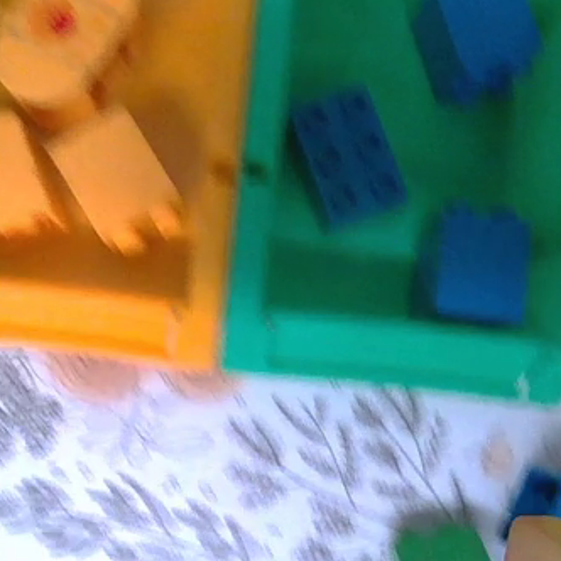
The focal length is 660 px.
The side of the image the yellow lego seen at (x=4, y=201) must move toward to reach the blue lego seen at (x=477, y=32) is the right.
The way the blue lego seen at (x=477, y=32) must go, vertically in the frame, to land at the yellow lego seen at (x=4, y=201) is down.
